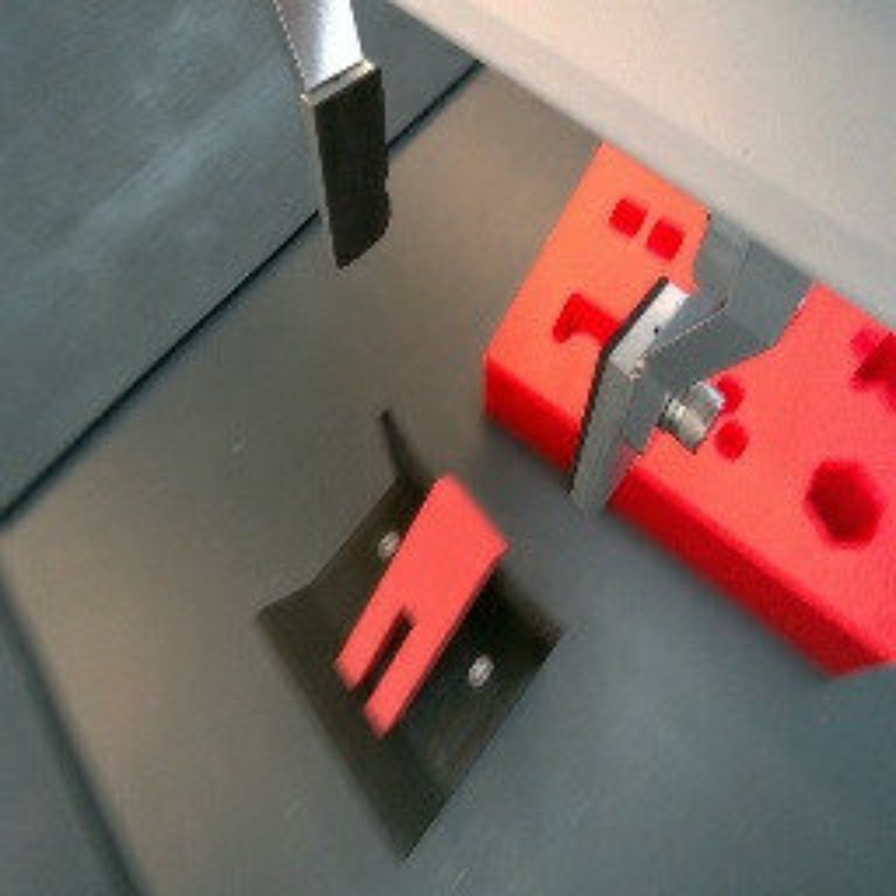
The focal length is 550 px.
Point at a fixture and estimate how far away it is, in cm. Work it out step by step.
Position in the image: (453, 736)
Edges: (315, 578), (504, 710)
Span in the image = √((504 - 315)² + (710 - 578)²) = 231 px
True span ≈ 12.3 cm
Distance from the camera = focal length · true span / span in the image = 550 · 12.3 / 231 = 29.3 cm
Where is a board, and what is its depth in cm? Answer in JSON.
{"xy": [768, 484], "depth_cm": 28.0}
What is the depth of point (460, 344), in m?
0.374
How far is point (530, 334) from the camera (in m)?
0.316
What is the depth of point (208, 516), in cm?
34.8
